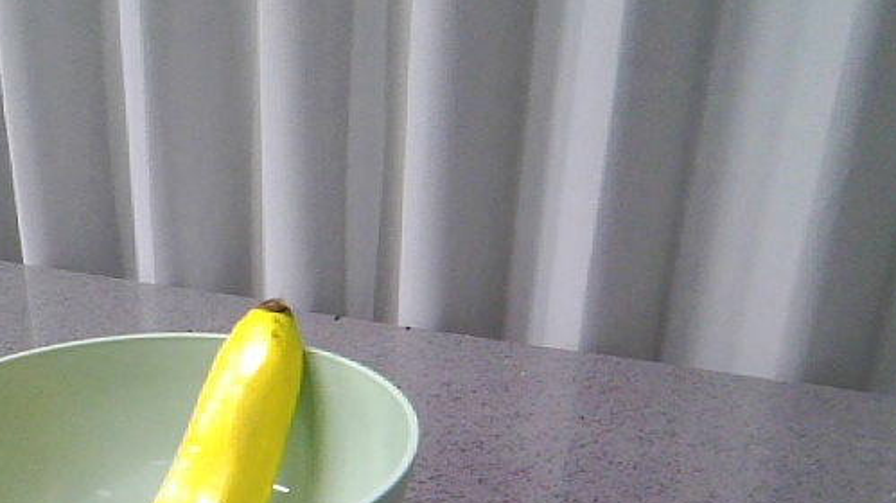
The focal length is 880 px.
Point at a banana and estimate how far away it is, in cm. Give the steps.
Location: (214, 493)
Edge pixels: (187, 427), (276, 470)
Size in pixels = sqrt((276 - 187)^2 + (470 - 427)^2) = 99 px
Physical size ≈ 4.1 cm
Depth = focal length * physical size / size in pixels = 880 * 4.1 / 99 = 36.4 cm
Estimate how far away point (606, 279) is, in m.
0.667
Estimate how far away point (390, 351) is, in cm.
69.1
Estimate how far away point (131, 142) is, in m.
0.797
